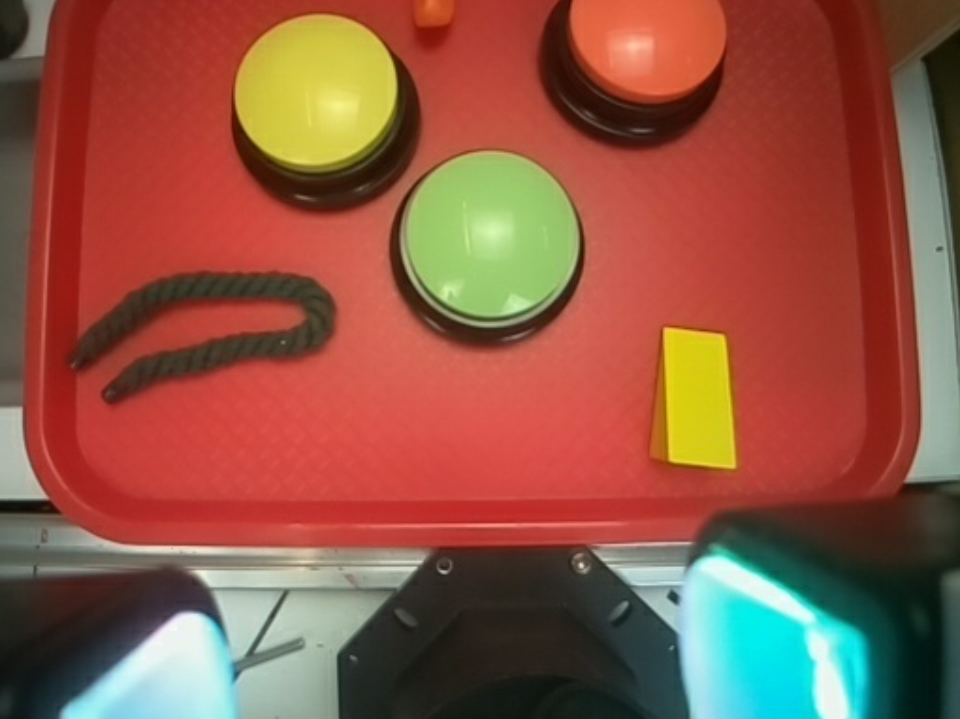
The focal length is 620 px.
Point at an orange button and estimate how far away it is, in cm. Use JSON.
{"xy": [646, 29], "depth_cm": 26.7}
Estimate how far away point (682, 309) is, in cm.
29.3
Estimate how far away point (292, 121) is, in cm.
26.0
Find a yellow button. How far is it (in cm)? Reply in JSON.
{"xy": [317, 98], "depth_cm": 26.0}
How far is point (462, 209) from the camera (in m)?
0.260
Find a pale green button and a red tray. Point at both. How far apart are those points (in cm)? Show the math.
Pale green button: at (490, 238), depth ≈ 26.0 cm
Red tray: at (456, 469), depth ≈ 28.5 cm
Gap across the image ≈ 10.1 cm
Depth gap = 28.5 − 26.0 = 2.5 cm
Distance = √(gap across the image² + depth gap²) = √(10.1² + 2.5²) = 10.4 cm
